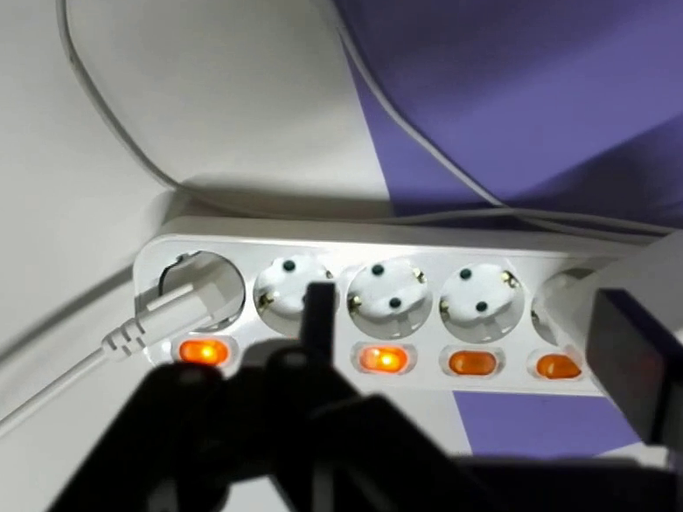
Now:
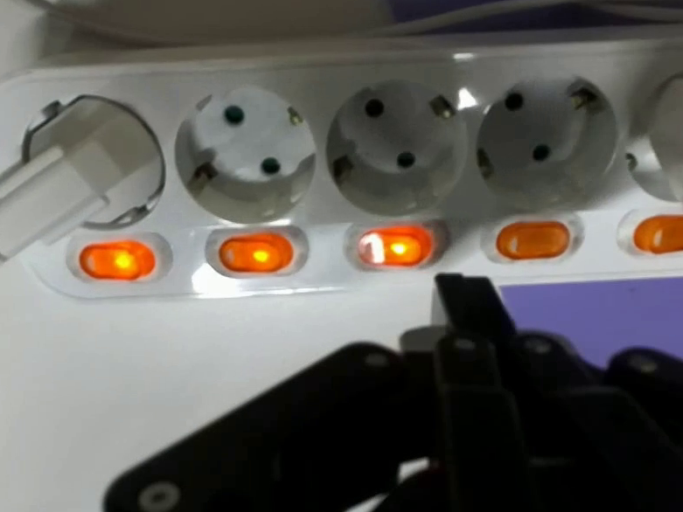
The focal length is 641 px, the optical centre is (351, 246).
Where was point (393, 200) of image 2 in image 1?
[385, 329]
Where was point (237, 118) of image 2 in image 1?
[290, 268]
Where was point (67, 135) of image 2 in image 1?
[193, 276]
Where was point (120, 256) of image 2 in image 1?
[205, 349]
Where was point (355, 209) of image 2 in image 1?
[360, 332]
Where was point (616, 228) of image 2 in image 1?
[525, 360]
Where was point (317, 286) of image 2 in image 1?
hidden
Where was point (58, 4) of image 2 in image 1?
[182, 184]
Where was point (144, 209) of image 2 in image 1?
[227, 321]
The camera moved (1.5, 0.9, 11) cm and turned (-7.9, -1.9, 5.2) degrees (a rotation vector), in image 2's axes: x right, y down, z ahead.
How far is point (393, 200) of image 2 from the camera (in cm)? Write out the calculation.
Same point in image 1: (385, 329)
Lens distortion: small
With the camera's turn undone = (385, 329) rotated by (7.9, 1.9, -5.2) degrees = (409, 236)
Parallax in y = 236 - 200 = 36 px
Pixels from centre = 236 - 246 = -10 px
Depth = (focal length * move down - pixels from centre * move ahead) / parallax = (641 * 0.9 - (-10) * 11) / 36 = (576.9 - (-110)) / 36 = 686.9 / 36 = 19.1 cm
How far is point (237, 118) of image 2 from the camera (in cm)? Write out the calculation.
Same point in image 1: (290, 268)
Lens distortion: small
With the camera's turn undone = (290, 268) rotated by (7.9, 1.9, -5.2) degrees = (309, 184)
Parallax in x = 309 - 237 = 72 px
Pixels from centre = 309 - 351 = -42 px
Depth = (focal length * move right - pixels from centre * move ahead) / parallax = (641 * 1.5 - (-42) * 11) / 72 = (961.5 - (-462)) / 72 = 1423.5 / 72 = 19.8 cm
